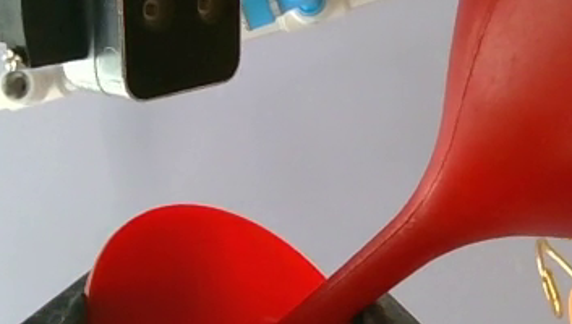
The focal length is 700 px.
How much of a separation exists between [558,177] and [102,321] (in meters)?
0.078

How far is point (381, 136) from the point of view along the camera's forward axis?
825mm

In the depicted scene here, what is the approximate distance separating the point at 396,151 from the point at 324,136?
0.086 metres

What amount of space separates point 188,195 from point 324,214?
0.555 feet

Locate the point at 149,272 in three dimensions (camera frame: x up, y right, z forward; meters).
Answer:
(-0.021, -0.026, 0.132)

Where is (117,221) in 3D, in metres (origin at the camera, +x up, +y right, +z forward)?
(-0.074, -0.209, 0.861)

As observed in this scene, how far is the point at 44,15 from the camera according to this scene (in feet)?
0.518

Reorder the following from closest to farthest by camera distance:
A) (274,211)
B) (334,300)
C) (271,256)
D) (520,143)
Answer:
(520,143)
(334,300)
(271,256)
(274,211)

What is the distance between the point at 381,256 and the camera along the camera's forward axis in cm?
11.3

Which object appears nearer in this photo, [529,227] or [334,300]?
[529,227]

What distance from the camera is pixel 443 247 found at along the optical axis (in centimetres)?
11.0

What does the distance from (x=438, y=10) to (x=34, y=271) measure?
1.940ft

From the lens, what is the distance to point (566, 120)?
0.087 meters

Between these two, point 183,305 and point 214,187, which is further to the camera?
point 214,187

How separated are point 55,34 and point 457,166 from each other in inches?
4.06

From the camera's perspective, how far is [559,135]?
0.089 meters

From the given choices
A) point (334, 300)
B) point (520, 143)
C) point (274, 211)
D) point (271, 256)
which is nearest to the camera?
point (520, 143)

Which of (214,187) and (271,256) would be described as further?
(214,187)

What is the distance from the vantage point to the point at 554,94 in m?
0.087

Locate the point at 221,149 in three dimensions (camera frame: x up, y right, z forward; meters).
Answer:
(0.014, -0.080, 0.858)

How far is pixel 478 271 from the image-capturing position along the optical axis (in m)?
0.763

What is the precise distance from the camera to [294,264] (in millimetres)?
150
